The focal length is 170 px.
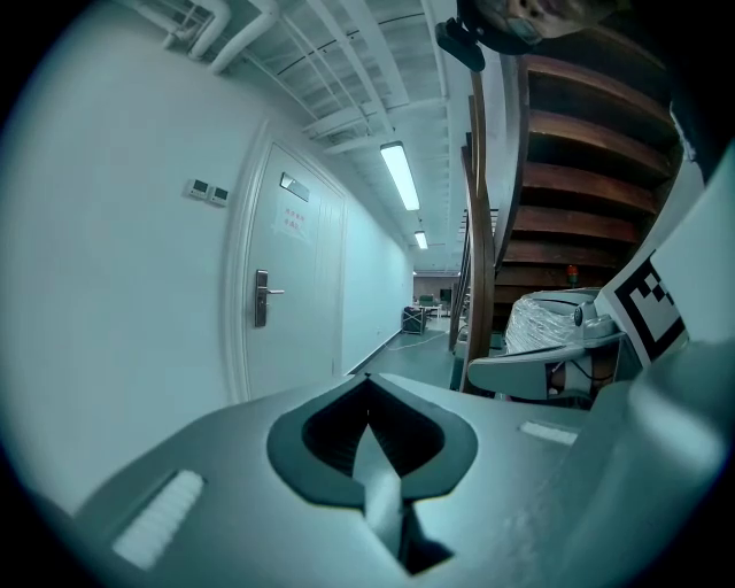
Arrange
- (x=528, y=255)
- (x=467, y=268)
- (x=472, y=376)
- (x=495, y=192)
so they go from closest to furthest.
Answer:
(x=472, y=376) → (x=528, y=255) → (x=467, y=268) → (x=495, y=192)

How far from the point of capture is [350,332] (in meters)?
1.870

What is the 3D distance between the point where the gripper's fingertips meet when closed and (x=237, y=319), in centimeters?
95.1

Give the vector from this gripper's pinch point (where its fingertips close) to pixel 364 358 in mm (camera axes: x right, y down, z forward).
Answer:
(-49, 846, 2107)

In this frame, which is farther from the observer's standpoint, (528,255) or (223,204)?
(528,255)

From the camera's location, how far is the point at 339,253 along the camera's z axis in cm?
161.6

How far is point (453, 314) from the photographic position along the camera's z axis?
2.789 metres

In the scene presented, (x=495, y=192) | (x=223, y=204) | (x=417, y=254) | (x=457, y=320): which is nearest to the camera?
(x=223, y=204)

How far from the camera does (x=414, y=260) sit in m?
4.664

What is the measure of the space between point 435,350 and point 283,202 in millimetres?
2971

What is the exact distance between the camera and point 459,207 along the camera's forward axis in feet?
7.223

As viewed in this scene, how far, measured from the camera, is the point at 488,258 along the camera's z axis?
1.047 meters

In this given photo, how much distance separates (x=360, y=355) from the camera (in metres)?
2.103

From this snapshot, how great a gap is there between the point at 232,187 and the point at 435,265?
4586 mm

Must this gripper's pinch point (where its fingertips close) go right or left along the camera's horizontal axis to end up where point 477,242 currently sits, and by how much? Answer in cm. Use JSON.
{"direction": "right", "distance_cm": 75.9}

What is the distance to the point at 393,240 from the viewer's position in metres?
3.257

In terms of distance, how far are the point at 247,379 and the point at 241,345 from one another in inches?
8.40

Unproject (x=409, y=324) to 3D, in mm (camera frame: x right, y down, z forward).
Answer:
(983, 783, 3998)

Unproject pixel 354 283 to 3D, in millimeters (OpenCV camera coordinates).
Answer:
(-149, -92, 1910)

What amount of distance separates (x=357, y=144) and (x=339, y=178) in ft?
1.416

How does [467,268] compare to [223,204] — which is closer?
[223,204]

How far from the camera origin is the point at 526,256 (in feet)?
3.123

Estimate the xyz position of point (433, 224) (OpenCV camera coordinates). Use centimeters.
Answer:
(134.9, -137.4, 331.3)

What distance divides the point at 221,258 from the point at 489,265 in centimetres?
157.6

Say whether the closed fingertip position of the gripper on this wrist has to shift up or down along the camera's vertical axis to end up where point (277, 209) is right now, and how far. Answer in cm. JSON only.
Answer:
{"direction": "up", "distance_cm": 56.6}

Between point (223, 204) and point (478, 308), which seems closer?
point (223, 204)

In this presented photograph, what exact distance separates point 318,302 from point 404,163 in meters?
1.429
